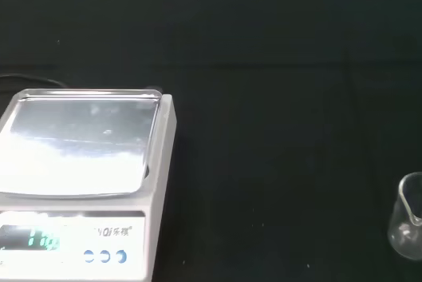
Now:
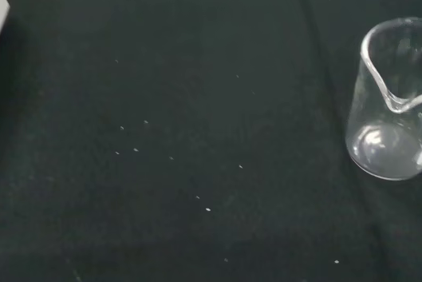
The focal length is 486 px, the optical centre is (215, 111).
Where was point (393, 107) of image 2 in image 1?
[414, 222]
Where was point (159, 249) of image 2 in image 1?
out of view
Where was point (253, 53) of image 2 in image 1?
[330, 169]
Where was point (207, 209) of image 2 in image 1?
[306, 265]
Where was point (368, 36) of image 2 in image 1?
[402, 180]
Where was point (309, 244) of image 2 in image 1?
out of view
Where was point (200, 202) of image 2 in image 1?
[302, 260]
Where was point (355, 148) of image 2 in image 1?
[393, 238]
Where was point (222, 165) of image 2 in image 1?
[314, 240]
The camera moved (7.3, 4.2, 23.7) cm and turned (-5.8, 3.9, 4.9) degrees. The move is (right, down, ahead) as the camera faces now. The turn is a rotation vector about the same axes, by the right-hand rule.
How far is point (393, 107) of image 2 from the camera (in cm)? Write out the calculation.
Match in image 1: (414, 222)
Lens distortion: small
With the camera's turn undone = (414, 222) rotated by (5.8, -3.9, -4.9) degrees = (380, 154)
Parallax in y = 154 - 107 = 47 px
Pixels from centre = 154 - 111 = 43 px
Depth = (focal length * move down - pixels from centre * move ahead) / parallax = (486 * 4.2 - 43 * 23.7) / 47 = (2041.2 - 1019.1) / 47 = 1022.1 / 47 = 21.7 cm
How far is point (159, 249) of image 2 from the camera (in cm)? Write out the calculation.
Match in image 1: out of view, so can't triangulate
Estimated depth: about 26.1 cm
